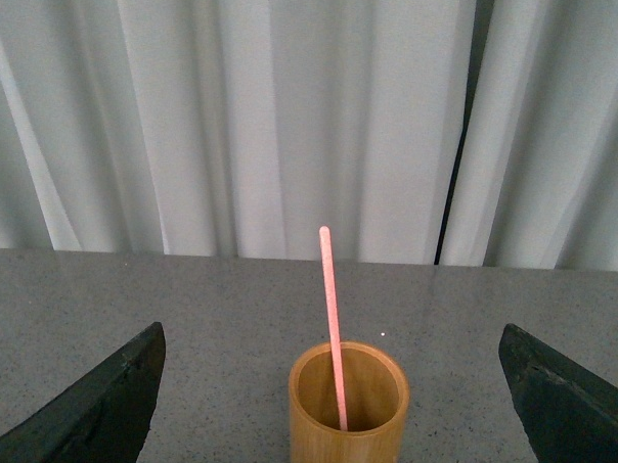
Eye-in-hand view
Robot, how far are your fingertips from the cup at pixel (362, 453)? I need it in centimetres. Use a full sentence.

Measured at the fingertips, my distance to the cup is 19.1 cm.

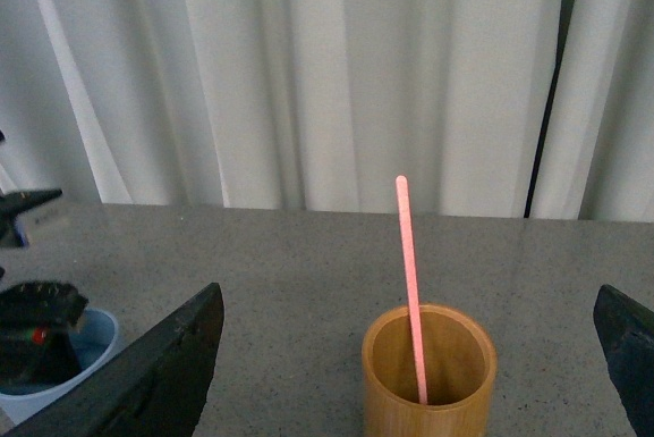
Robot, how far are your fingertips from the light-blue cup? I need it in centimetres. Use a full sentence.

Measured at the fingertips, my distance to the light-blue cup is 33.3 cm.

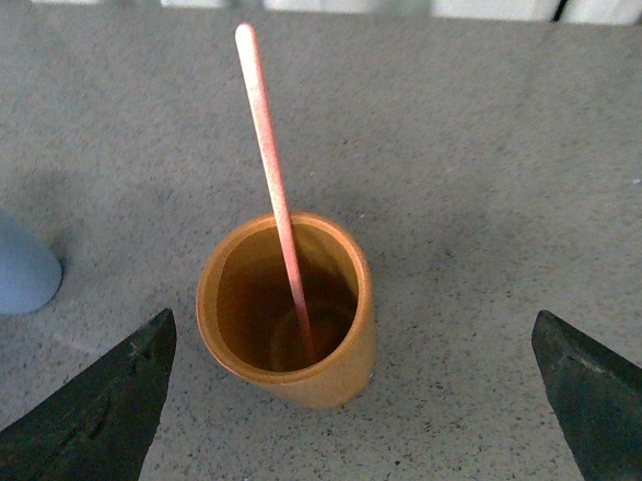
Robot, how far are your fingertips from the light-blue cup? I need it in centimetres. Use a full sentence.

Measured at the fingertips, my distance to the light-blue cup is 30.2 cm.

